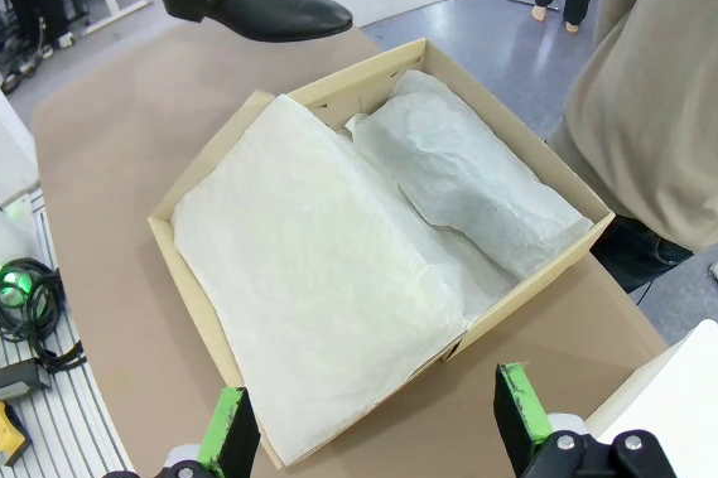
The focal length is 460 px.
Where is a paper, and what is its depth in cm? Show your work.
Location: (470, 186)
Endpoints: (427, 221), (501, 142)
Apparent span = √((501 − 427)² + (221 − 142)²) = 108 px
Real span ≈ 11.7 cm
Depth = focal length × real span / apparent span = 460 × 11.7 / 108 = 49.8 cm
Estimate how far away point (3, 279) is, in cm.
68.7
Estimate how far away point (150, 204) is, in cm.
60.8
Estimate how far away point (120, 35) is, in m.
1.96
